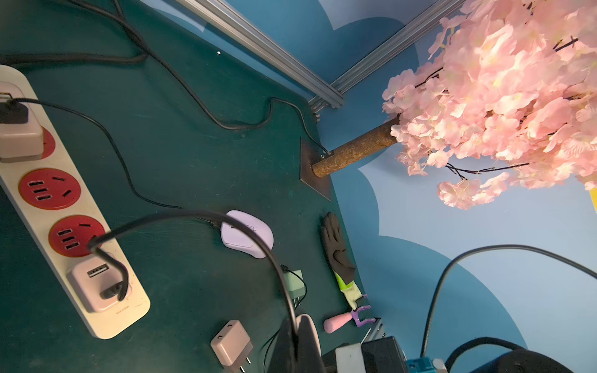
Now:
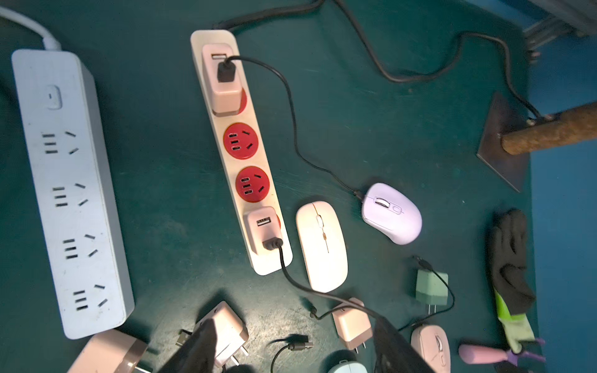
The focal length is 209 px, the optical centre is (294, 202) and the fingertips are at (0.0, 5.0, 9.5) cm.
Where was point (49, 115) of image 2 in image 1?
out of view
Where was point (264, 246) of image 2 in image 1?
[102, 297]
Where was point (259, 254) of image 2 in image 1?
[98, 310]
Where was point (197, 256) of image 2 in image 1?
out of view
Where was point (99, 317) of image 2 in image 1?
out of view
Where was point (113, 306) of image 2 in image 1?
out of view
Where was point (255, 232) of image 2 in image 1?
[88, 286]
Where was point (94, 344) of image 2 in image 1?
out of view
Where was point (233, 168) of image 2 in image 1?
[42, 221]
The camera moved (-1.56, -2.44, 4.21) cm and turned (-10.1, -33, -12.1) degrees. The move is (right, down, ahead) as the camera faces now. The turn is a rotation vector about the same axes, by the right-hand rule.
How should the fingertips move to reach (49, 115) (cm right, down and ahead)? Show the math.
Same point in image 1: out of view, so can't triangulate
Depth ≈ 17.3 cm
Right of the camera ≈ -20.3 cm
Down from the camera ≈ -6.9 cm
From the fingertips = (right, down, depth) − fingertips = (-20.3, -6.9, 17.3) − (0.0, 5.0, 9.5) = (-20.3, -11.9, 7.8) cm
Would closing now pinch that exact spot? no
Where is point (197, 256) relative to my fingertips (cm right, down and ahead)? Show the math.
Same point in image 1: out of view, so can't triangulate
Depth ≈ 23.2 cm
Right of the camera ≈ -10.8 cm
Down from the camera ≈ 5.6 cm
From the fingertips = (right, down, depth) − fingertips = (-10.8, 5.6, 23.2) − (0.0, 5.0, 9.5) = (-10.8, 0.6, 13.7) cm
Would closing now pinch that exact spot? no
